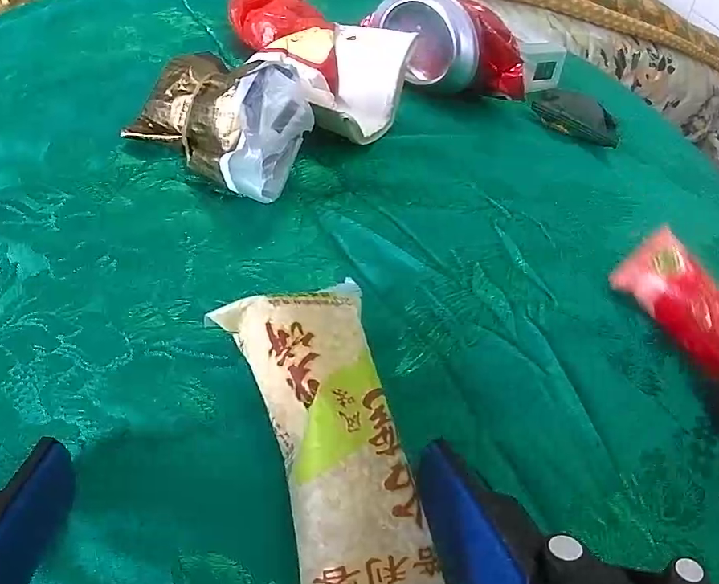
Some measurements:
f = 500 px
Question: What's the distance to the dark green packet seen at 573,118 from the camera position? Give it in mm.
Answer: 254 mm

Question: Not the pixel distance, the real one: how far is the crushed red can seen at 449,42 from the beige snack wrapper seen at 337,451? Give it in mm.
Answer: 211 mm

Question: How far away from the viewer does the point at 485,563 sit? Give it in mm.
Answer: 77 mm

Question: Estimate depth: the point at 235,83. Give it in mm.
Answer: 145 mm

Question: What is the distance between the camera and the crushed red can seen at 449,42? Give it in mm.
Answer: 224 mm

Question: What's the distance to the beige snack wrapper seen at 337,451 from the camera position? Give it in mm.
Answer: 90 mm

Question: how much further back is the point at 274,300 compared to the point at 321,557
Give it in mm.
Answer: 30 mm

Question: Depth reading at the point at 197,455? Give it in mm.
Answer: 109 mm

